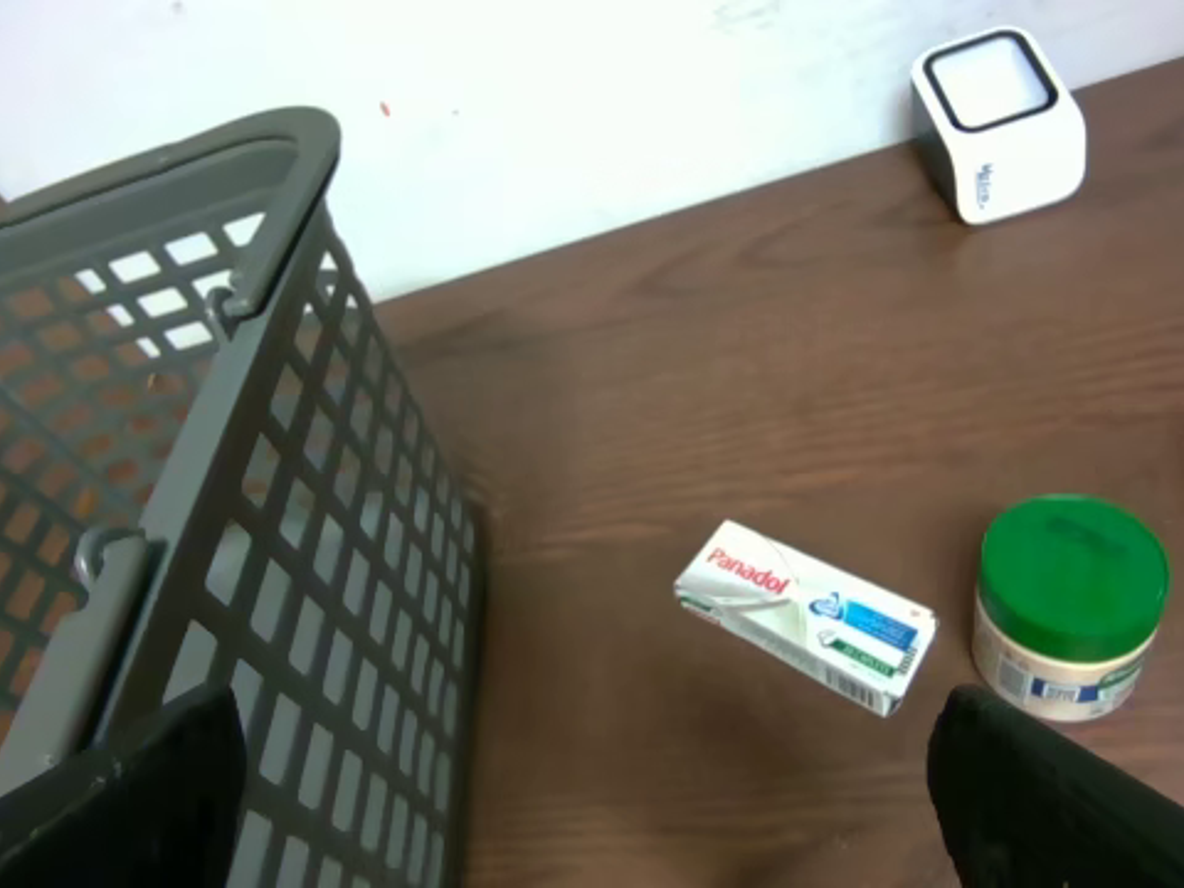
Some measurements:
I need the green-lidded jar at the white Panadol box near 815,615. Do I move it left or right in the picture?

left

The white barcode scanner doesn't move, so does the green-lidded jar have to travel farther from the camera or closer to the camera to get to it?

farther

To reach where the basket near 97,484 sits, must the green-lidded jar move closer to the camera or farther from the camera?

farther

